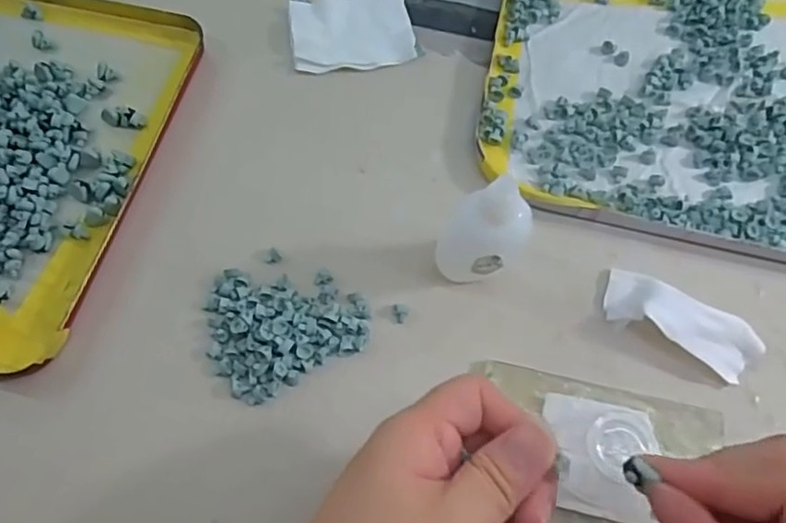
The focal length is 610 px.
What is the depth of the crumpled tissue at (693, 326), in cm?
29.4
